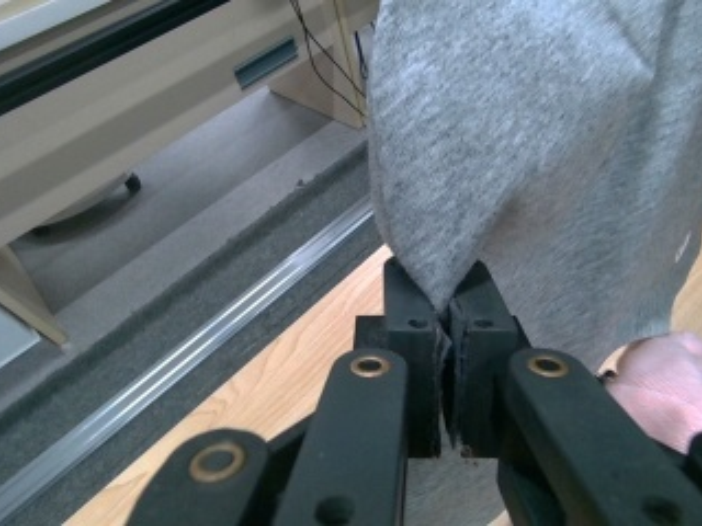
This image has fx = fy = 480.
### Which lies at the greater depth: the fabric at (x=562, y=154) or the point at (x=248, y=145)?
point at (x=248, y=145)

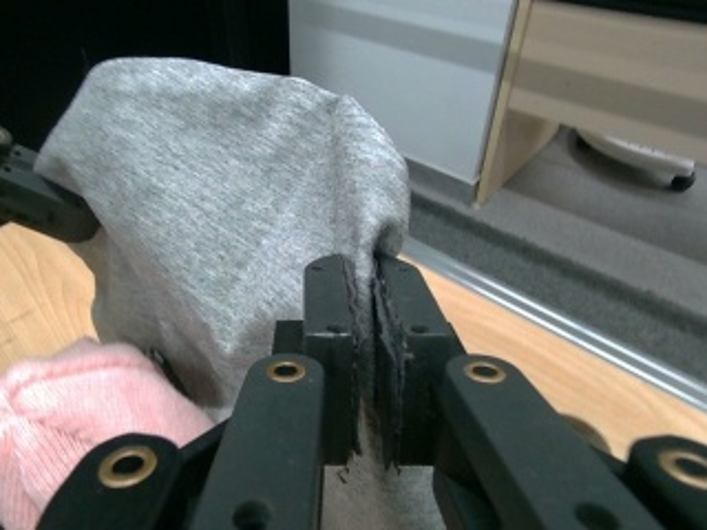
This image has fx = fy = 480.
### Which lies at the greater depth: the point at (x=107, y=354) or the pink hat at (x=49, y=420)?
point at (x=107, y=354)

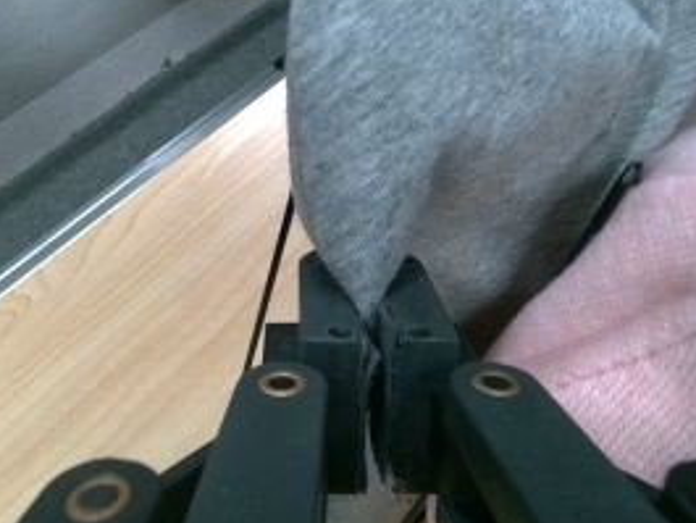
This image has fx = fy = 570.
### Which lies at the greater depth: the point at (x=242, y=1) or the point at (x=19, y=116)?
point at (x=242, y=1)

